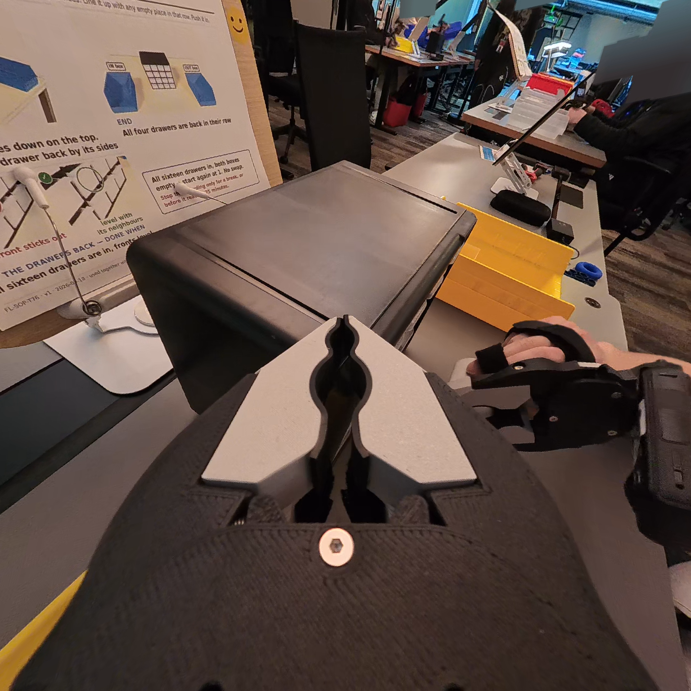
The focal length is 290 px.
(1) Please tell me the depth of the black cabinet at pixel <317, 239> as seen from the camera.
Solution: 20.5 cm.
(2) What's the camera's distance to pixel <472, 170>?
Solution: 122.8 cm.
(3) Of the instruction sheet at pixel <123, 142> and pixel <605, 213>, which is a longer way from the camera?
Solution: Pixel <605, 213>.
(4) is pixel <295, 402> behind pixel <565, 545> depth-wise
Yes or no?
Solution: Yes.
(5) What's the extra depth of pixel <401, 40> beyond pixel <550, 506>?
Solution: 338.2 cm.
(6) For the log: distance between the instruction sheet at pixel <123, 142> and pixel <401, 40>?
Solution: 479.8 cm.
(7) Report the depth value at pixel <604, 4>.
Solution: 436.7 cm.
(8) Find the distance between pixel <295, 402> and the black cabinet at pixel <317, 239>.
Solution: 15.1 cm.
